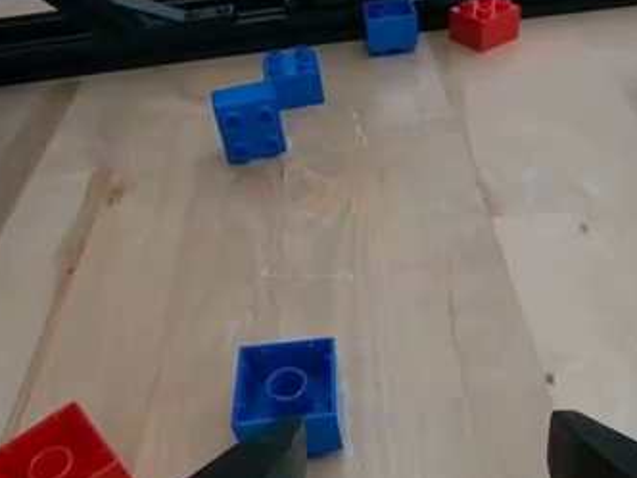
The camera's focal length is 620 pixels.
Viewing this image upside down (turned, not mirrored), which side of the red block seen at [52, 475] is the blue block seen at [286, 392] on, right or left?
Left
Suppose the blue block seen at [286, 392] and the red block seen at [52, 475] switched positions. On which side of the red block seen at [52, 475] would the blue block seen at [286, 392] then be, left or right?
Left
